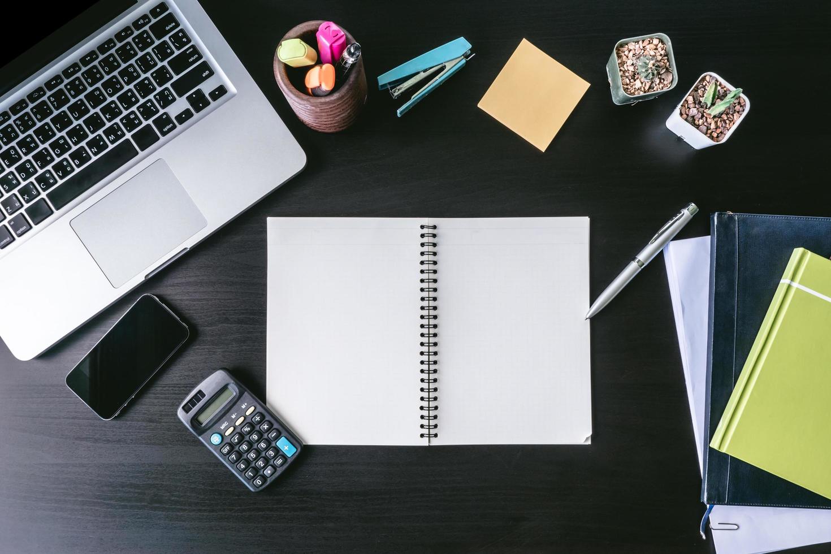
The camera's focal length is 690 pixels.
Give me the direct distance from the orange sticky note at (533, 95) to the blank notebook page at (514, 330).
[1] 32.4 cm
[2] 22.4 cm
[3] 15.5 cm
2
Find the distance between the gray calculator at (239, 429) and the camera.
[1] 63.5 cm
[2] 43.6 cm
1
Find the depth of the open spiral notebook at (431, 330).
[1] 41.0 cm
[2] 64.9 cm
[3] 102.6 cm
2
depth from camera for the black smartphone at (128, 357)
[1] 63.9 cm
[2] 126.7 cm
1
